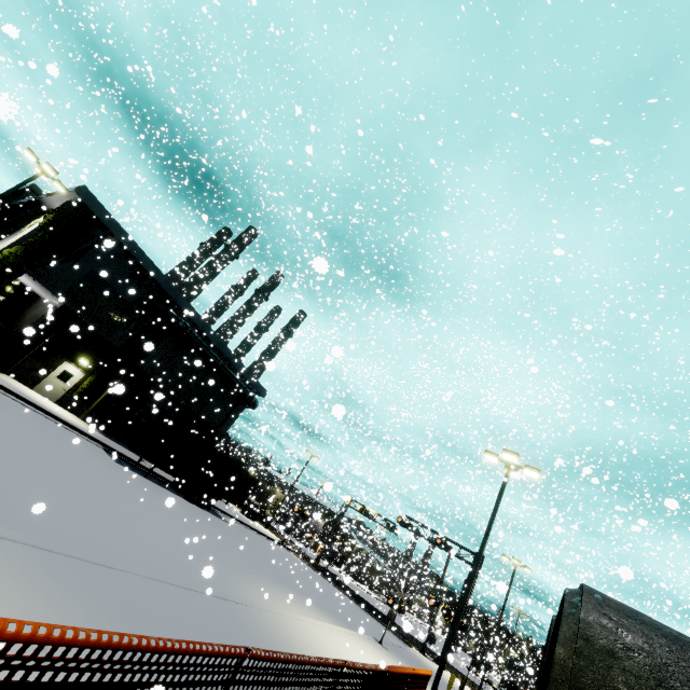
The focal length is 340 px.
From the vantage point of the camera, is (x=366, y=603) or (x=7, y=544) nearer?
(x=7, y=544)

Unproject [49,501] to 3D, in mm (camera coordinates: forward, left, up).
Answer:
(8523, 7312, -3876)

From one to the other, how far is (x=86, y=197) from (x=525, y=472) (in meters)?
28.4

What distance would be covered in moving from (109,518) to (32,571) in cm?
602

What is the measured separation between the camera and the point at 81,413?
23.6m

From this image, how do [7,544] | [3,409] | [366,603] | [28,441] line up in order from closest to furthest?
[7,544] → [28,441] → [3,409] → [366,603]

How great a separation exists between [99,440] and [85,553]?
17021mm

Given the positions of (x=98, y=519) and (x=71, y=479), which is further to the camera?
(x=71, y=479)

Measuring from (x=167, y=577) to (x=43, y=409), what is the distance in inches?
610

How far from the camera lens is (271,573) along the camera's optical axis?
18953mm

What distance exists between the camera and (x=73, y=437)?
17984 mm

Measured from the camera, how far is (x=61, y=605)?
15.7ft

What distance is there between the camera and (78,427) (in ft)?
63.9

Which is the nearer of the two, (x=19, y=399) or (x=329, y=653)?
(x=329, y=653)

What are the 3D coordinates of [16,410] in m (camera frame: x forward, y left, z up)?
(15.24, 14.50, -2.88)

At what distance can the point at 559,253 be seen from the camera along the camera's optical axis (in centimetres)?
463

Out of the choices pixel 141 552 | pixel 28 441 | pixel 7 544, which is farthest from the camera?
pixel 28 441

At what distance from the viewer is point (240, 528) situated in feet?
92.1

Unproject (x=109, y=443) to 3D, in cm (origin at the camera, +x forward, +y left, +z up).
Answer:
(2180, 1488, -623)

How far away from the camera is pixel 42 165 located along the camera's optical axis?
62.7 ft

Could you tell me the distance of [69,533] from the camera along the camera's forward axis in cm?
769

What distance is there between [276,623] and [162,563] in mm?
3830

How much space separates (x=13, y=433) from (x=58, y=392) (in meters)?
13.0
